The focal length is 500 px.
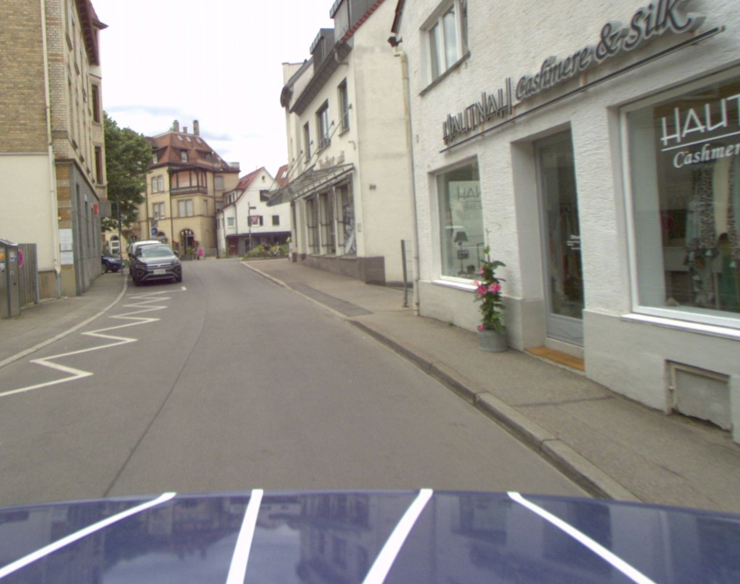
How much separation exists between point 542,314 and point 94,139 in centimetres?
2532

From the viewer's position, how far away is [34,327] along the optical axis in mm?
9173

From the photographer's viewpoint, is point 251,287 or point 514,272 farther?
point 251,287

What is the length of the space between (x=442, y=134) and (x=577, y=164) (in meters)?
2.89

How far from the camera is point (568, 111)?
4.64 m

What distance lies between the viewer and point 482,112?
235 inches

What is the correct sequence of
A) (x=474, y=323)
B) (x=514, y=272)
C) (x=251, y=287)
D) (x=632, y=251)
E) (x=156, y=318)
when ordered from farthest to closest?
(x=251, y=287) → (x=156, y=318) → (x=474, y=323) → (x=514, y=272) → (x=632, y=251)

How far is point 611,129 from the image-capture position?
434 cm

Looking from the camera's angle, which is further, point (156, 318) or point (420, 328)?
point (156, 318)

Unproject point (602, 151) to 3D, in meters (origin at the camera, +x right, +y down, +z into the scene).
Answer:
(1.77, -1.14, 4.38)

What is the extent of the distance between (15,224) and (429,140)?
1193cm

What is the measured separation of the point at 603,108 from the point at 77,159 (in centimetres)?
1619

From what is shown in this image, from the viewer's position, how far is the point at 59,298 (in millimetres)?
13086

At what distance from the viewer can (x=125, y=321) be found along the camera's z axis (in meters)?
10.2

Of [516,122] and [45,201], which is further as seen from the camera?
[45,201]

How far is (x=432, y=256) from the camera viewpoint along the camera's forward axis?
809cm

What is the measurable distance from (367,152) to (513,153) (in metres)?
9.83

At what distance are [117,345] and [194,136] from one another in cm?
6037

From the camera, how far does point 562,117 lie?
474cm

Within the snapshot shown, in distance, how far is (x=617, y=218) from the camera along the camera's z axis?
444 centimetres

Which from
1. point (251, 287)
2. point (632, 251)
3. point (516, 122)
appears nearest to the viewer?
point (632, 251)

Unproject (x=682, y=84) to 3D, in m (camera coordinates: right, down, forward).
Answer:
(1.96, -1.37, 3.67)

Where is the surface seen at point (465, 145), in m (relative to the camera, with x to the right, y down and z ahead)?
(1.13, -1.86, 6.57)
